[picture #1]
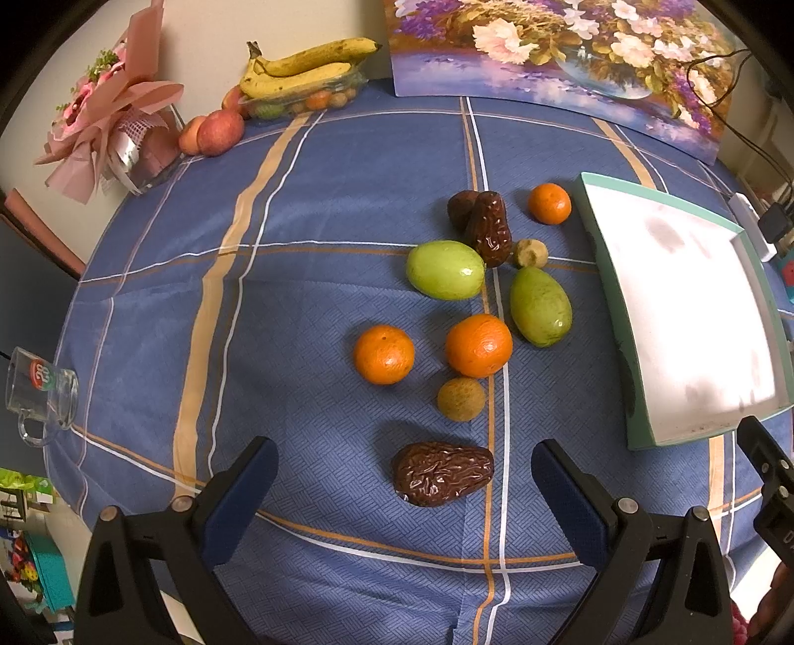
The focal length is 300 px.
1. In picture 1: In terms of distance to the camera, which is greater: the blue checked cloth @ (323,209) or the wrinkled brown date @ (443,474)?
blue checked cloth
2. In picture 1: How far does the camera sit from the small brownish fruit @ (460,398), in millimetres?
161
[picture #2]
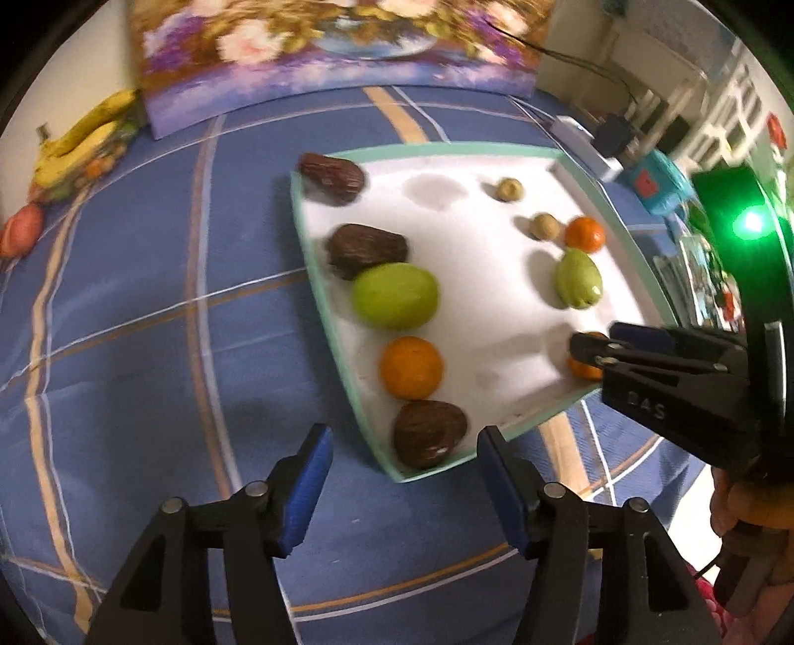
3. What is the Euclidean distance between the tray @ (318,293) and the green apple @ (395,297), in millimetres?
43
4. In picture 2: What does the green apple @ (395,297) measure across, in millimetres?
49
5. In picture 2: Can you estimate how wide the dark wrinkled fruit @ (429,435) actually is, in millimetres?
34
